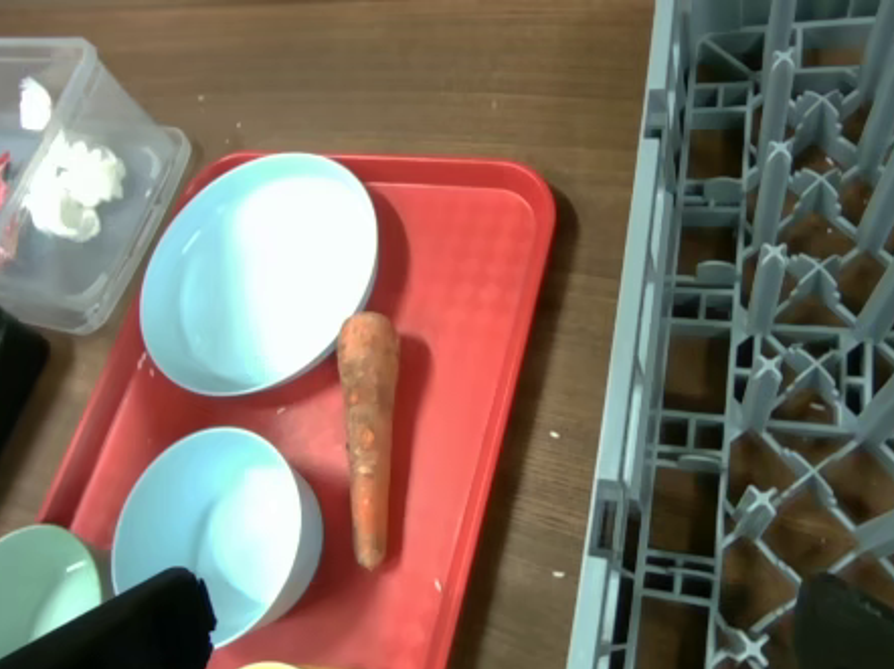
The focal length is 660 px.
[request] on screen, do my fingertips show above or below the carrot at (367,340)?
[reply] below
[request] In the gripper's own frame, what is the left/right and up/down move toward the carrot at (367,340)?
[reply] 7.7 centimetres left and 7.5 centimetres down
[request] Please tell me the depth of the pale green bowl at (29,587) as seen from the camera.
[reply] 40.6 centimetres
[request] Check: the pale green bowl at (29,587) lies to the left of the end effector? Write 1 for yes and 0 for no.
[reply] 1
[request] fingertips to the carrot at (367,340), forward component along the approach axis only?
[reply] 27.7 centimetres
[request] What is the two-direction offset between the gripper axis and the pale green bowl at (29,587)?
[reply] 29.4 centimetres left and 22.6 centimetres down
